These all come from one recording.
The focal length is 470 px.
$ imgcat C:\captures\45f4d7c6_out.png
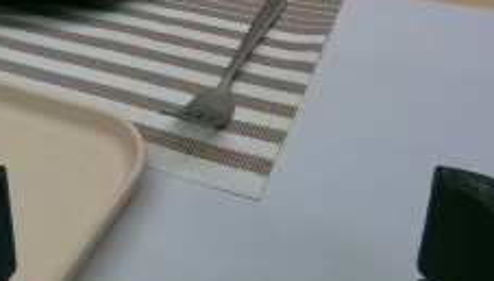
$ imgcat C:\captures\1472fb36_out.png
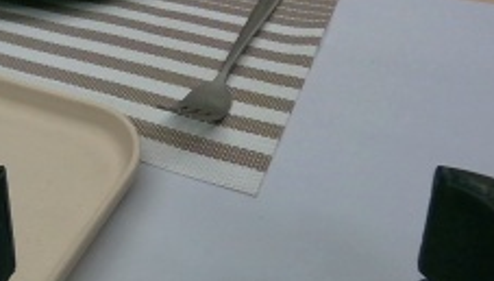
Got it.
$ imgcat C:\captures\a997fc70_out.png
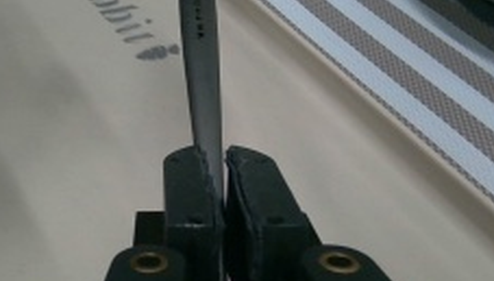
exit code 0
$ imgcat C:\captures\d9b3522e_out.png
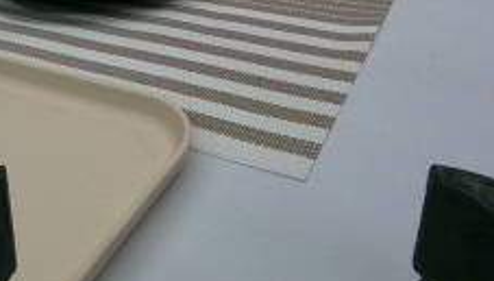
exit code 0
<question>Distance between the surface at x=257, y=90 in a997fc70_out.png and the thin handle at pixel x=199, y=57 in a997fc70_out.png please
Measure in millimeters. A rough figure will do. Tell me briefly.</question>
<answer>About 84 millimeters, straight-line.</answer>
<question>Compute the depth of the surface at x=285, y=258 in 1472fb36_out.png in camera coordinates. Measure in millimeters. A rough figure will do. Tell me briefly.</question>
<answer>176 millimeters, roughly.</answer>
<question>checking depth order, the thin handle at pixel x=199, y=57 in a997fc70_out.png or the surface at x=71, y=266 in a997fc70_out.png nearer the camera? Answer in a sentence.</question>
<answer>The closer one is the thin handle at pixel x=199, y=57 in a997fc70_out.png.</answer>
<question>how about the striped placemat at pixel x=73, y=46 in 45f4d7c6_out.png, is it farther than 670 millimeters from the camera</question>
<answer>No</answer>
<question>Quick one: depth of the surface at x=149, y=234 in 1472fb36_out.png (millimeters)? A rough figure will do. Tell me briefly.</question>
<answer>175 millimeters.</answer>
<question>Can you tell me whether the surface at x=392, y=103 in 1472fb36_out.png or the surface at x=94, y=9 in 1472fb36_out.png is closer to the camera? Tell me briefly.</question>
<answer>The surface at x=392, y=103 in 1472fb36_out.png.</answer>
